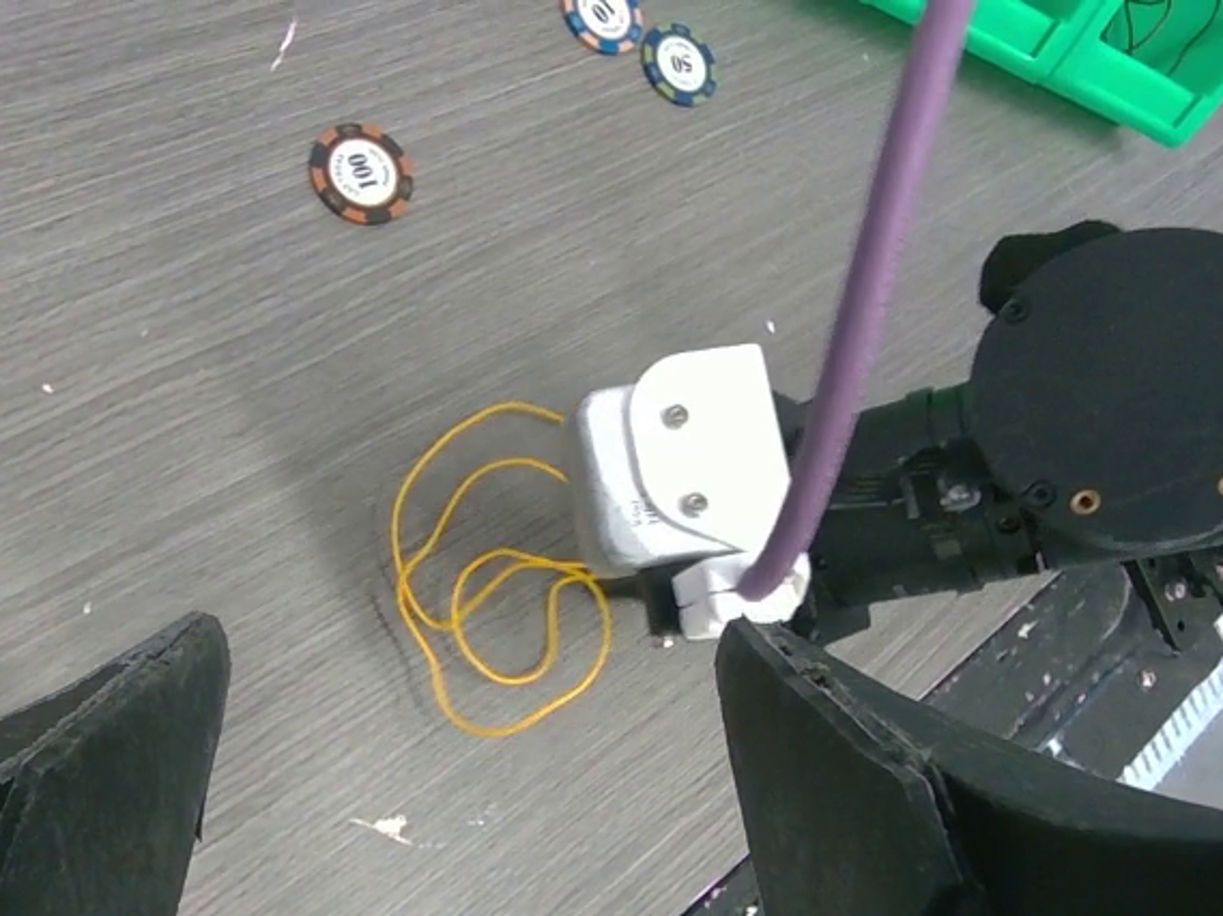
Q: gripper aperture needed for the poker chip located at (x=360, y=170)?
A: 4.0 cm
Q: Quick one: the green bin located at (x=1120, y=74) or the poker chip located at (x=360, y=170), which is farther out from the camera?
A: The green bin
